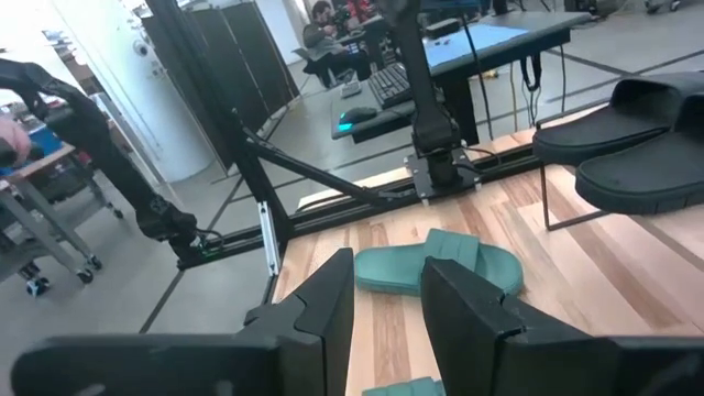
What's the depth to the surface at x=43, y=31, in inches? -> 142.9 inches
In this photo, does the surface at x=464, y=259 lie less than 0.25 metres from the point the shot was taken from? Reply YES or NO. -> NO
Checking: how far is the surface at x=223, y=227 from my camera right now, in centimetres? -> 309.9 centimetres
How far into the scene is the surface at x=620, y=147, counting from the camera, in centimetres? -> 37.6 centimetres
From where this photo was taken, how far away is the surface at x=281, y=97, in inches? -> 203.4 inches
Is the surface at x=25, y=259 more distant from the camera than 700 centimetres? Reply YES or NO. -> NO
